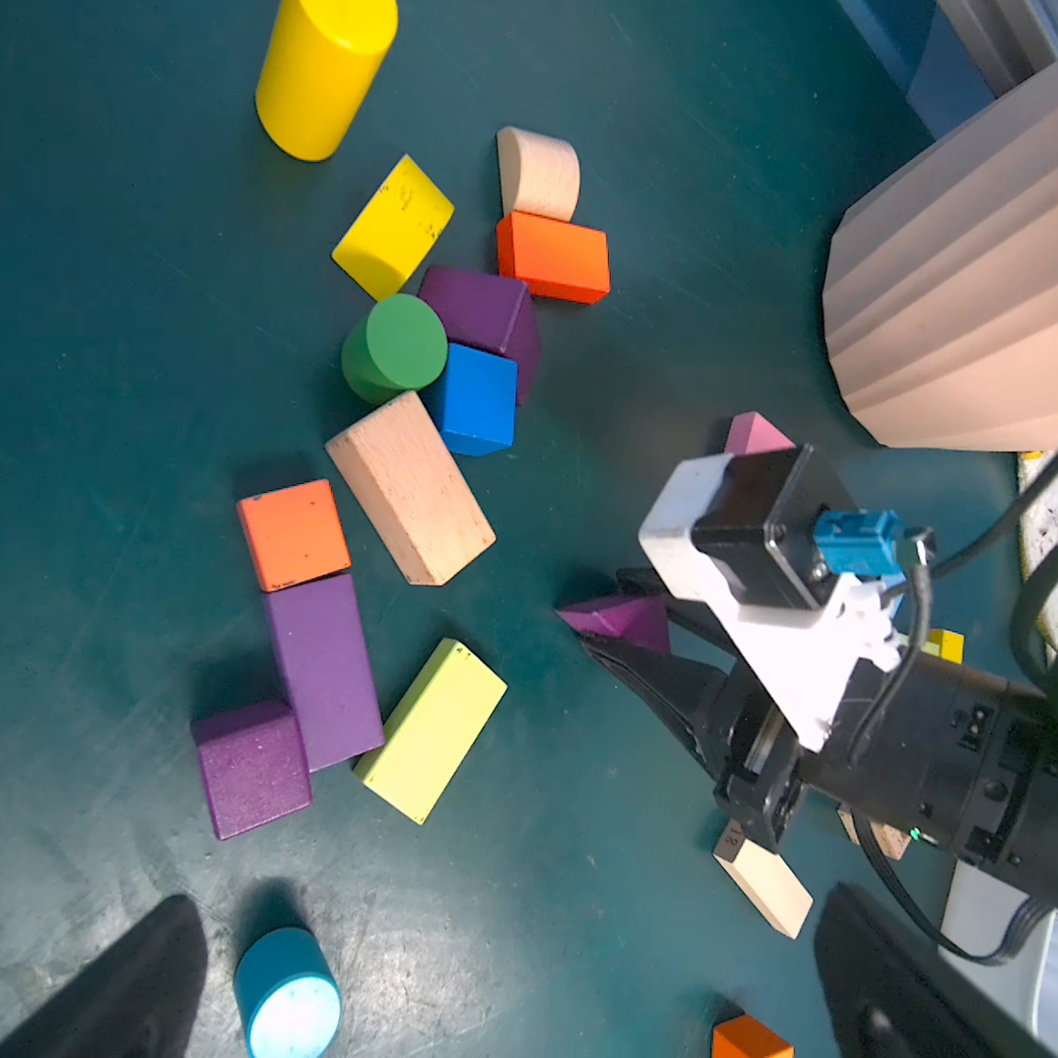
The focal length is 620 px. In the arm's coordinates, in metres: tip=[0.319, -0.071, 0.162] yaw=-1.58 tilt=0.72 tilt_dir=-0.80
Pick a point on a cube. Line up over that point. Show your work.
Cube: pixel (251, 765)
Spot straight below the gripper: (305, 728)
Error right in the image ≈ -0.016 m
Error up in the image ≈ -0.008 m
Image right, in the arm's axes = (cos(yaw), sin(yaw)) = (cos(-1.58), sin(-1.58)) = (-0.009, -1.000)
Image up, in the arm's axes = (-sin(yaw), cos(yaw)) = (1.000, -0.009)
Move = error right · image right + error up · image up = -0.016 · (-0.009, -1.000) + (-0.008) · (1.000, -0.009) = (-0.008, 0.016) m
Target = tip + move = (0.319, -0.071) + (-0.008, 0.016) = (0.311, -0.055) m
Distance to move = √((-0.008)² + 0.016²) = 0.018 m
Lined up before moving (within 0.02 m)? 0.018 < 0.02, so yes
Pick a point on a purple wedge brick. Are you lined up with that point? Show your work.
Purple wedge brick: pixel (620, 618)
Spot straight below the gripper: (305, 728)
Error right in the image ≈ 0.133 m
Error up in the image ≈ 0.027 m
Image right, in the arm's axes = (cos(yaw), sin(yaw)) = (cos(-1.58), sin(-1.58)) = (-0.009, -1.000)
Image up, in the arm's axes = (-sin(yaw), cos(yaw)) = (1.000, -0.009)
Move = error right · image right + error up · image up = 0.133 · (-0.009, -1.000) + 0.027 · (1.000, -0.009) = (0.026, -0.133) m
Target = tip + move = (0.319, -0.071) + (0.026, -0.133) = (0.345, -0.204) m
Distance to move = √(0.026² + (-0.133)²) = 0.136 m
Lined up (within 0.02 m)? 0.136 ≥ 0.02, so no
